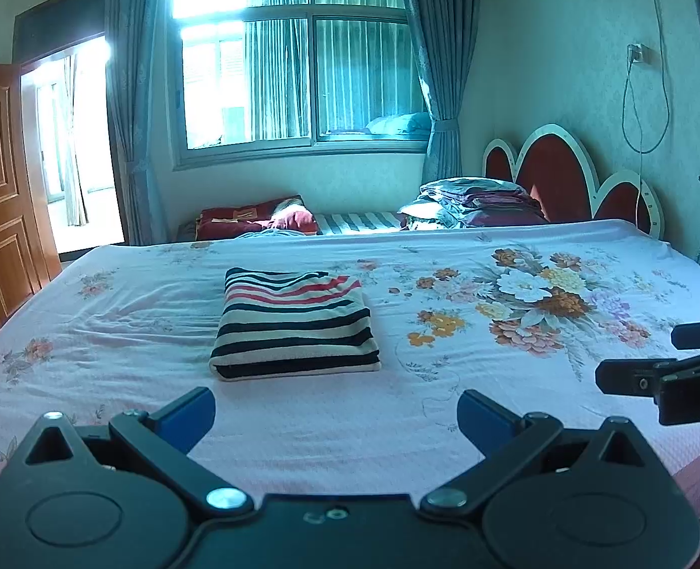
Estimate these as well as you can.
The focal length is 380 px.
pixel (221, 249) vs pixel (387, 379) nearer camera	Pixel (387, 379)
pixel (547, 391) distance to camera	0.43 metres
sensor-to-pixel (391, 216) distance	2.32 metres
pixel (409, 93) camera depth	2.31 metres
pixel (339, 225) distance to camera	2.14 metres
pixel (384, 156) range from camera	2.36 metres
